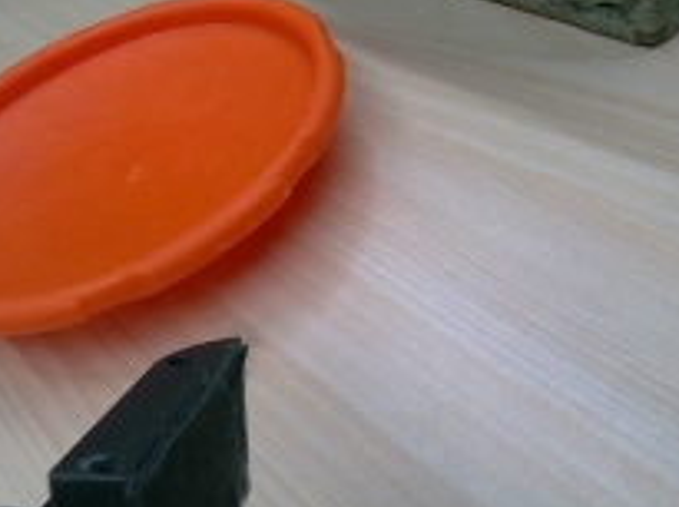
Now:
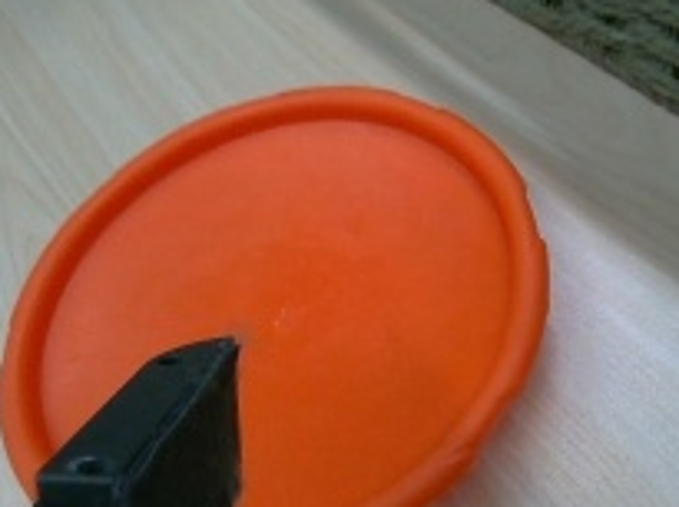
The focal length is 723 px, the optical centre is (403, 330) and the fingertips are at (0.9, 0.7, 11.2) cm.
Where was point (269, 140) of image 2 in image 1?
[114, 53]
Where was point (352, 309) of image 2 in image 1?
[195, 153]
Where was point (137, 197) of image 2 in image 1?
out of view
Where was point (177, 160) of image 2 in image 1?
[30, 83]
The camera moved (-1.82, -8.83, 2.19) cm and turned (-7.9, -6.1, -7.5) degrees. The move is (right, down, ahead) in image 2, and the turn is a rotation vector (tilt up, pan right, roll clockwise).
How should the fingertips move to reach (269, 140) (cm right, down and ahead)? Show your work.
In image 1: (114, 53)
Lens distortion: small
Without the rotation = (114, 53) rotated by (7.9, 6.1, 7.5) degrees = (229, -89)
Shift in y = -89 - 140 = -229 px
Pixels from centre = -89 - 330 = -419 px
Depth = (focal length · move down - pixels from centre · move ahead) / shift = (723 · (-8.83) - (-419) · 2.19) / (-229) = (-6384.09 - (-917.61)) / (-229) = -5466.48 / (-229) = 23.9 cm
Right of the camera = (x - centre x) · depth / focal length = (269 - 403) · 23.9 / 723 = -4.4 cm
Down from the camera = (y - centre y) · depth / focal length = (140 - 330) · 23.9 / 723 = -6.3 cm
Offset = (right, down, depth) - fingertips = (-4.4, -6.3, 23.9) - (0.9, 0.7, 11.2) = (-5.3, -7.0, 12.7) cm
Between the fingers? no
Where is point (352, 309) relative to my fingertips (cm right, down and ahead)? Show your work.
In image 1: (195, 153)
Lens distortion: small
Without the rotation = (195, 153) rotated by (7.9, 6.1, 7.5) degrees = (300, 27)
Shift in y = 27 - 309 = -282 px
Pixels from centre = 27 - 330 = -303 px
Depth = (focal length · move down - pixels from centre · move ahead) / shift = (723 · (-8.83) - (-303) · 2.19) / (-282) = (-6384.09 - (-663.57)) / (-282) = -5720.52 / (-282) = 20.3 cm
Right of the camera = (x - centre x) · depth / focal length = (352 - 403) · 20.3 / 723 = -1.4 cm
Down from the camera = (y - centre y) · depth / focal length = (309 - 330) · 20.3 / 723 = -0.6 cm
Offset = (right, down, depth) - fingertips = (-1.4, -0.6, 20.3) - (0.9, 0.7, 11.2) = (-2.3, -1.3, 9.1) cm
Between the fingers? no
